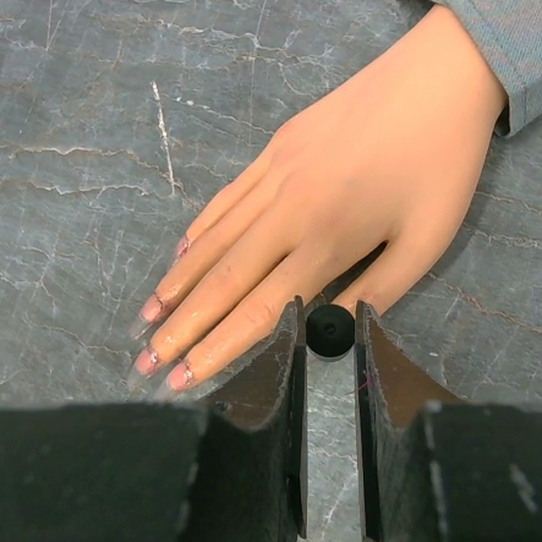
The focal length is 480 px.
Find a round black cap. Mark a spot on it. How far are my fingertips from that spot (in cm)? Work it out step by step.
Where the fingertips would meet: pixel (335, 316), depth ≈ 14.9 cm
Round black cap: pixel (330, 329), depth ≈ 13.1 cm
Forward = object depth - fingertip depth = 13.1 - 14.9 = -1.8 cm
Right of the fingertips ≈ -0.1 cm
Down from the fingertips ≈ 0.1 cm
Distance = sqrt(forward^2 + right^2 + down^2) = sqrt((-1.8)^2 + (-0.1)^2 + 0.1^2) = 1.8 cm
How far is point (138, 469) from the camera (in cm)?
3.2
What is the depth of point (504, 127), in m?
0.20
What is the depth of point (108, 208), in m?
0.23
